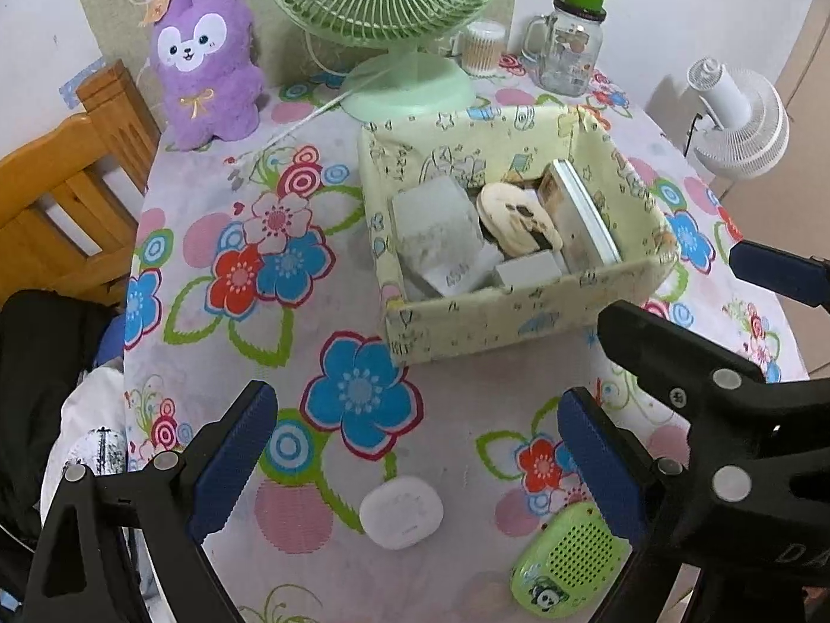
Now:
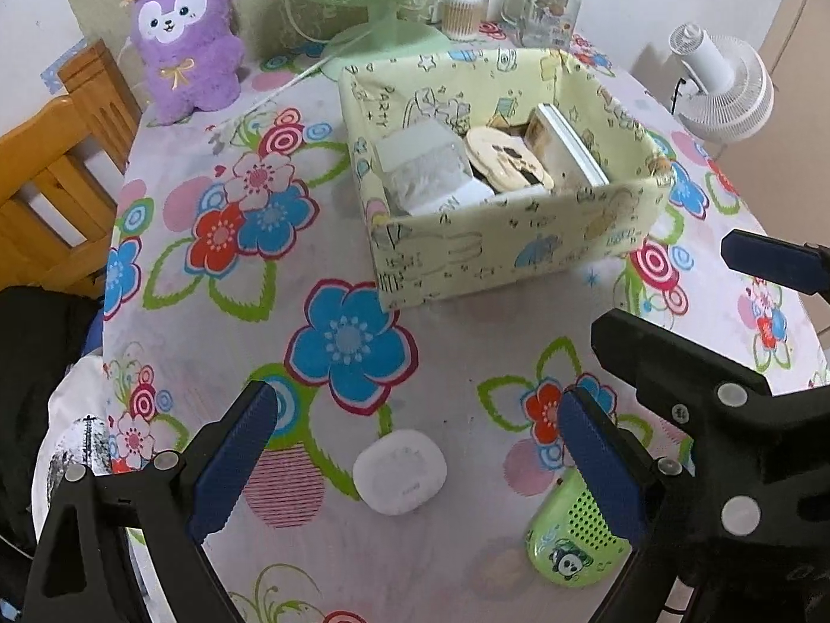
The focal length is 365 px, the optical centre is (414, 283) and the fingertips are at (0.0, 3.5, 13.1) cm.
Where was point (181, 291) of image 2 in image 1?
[202, 330]
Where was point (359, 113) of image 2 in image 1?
[376, 173]
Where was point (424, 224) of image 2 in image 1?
[434, 311]
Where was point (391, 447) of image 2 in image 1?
[395, 493]
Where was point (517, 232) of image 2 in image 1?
[521, 312]
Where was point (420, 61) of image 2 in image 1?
[439, 120]
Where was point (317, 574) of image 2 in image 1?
[321, 594]
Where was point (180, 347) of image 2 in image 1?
[201, 385]
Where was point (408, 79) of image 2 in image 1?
[426, 137]
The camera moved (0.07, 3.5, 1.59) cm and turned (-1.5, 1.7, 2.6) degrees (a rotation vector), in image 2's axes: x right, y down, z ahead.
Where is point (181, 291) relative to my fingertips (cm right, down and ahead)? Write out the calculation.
In image 1: (202, 330)
Lens distortion: too large to triangulate
Depth by eye ≈ 25.1 cm
Right of the camera ≈ -18.8 cm
Down from the camera ≈ 0.7 cm
Offset = (right, down, depth) - fingertips = (-18.8, 0.7, 25.1) - (0.0, 3.5, 13.1) = (-18.8, -2.8, 12.0) cm
If I closed now, would that point be between the fingertips? no
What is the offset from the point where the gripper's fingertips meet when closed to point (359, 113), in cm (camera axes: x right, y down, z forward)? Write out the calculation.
In image 1: (376, 173)
Lens distortion: too large to triangulate
Depth by eye ≈ 20.6 cm
Right of the camera ≈ -3.4 cm
Down from the camera ≈ -10.5 cm
Offset = (right, down, depth) - fingertips = (-3.4, -10.5, 20.6) - (0.0, 3.5, 13.1) = (-3.4, -14.0, 7.5) cm
If I closed now, would that point be between the fingertips? no
